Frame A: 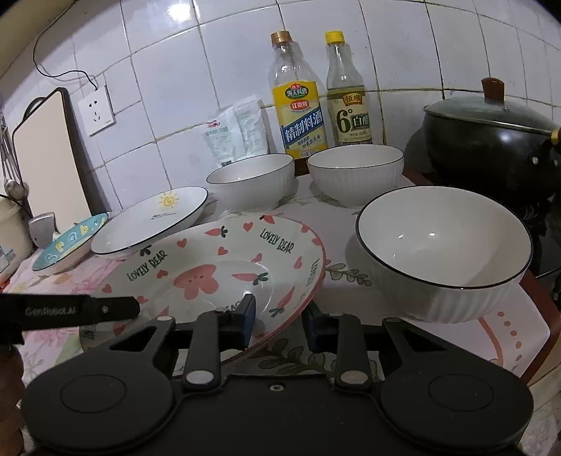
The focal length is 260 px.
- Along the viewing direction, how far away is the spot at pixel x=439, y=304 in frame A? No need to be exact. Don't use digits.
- Eleven centimetres
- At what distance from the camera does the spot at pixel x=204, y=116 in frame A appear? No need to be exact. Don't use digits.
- Forty-five centimetres
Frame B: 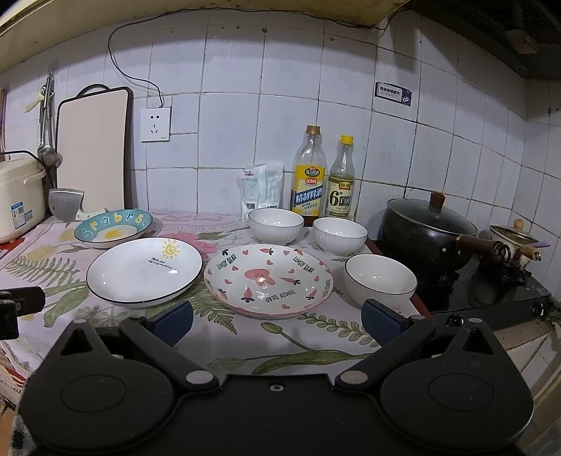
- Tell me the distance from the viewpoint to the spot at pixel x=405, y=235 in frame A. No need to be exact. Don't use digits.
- Eighteen centimetres
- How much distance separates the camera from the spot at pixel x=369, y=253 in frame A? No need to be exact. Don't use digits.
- Thirteen centimetres
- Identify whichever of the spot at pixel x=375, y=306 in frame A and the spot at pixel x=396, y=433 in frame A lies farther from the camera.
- The spot at pixel x=375, y=306 in frame A
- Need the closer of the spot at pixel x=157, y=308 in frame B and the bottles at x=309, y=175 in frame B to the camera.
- The spot at pixel x=157, y=308 in frame B
